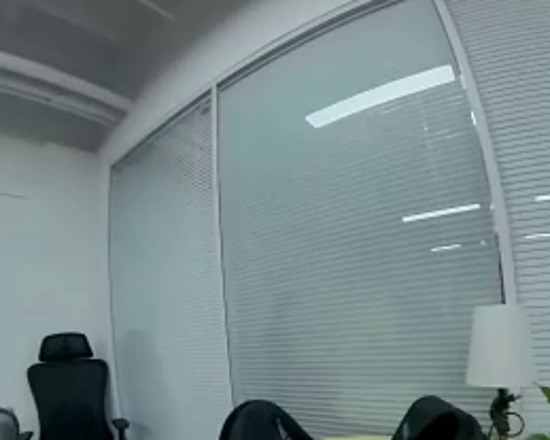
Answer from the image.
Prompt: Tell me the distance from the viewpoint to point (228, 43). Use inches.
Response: 72.1 in

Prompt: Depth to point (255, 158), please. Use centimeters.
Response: 148.1 cm

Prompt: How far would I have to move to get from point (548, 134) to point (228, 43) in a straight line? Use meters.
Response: 1.609 m

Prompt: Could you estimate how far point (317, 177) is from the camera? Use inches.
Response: 49.6 in

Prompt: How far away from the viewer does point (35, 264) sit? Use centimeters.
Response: 190.4 cm

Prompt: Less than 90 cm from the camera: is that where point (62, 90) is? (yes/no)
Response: no

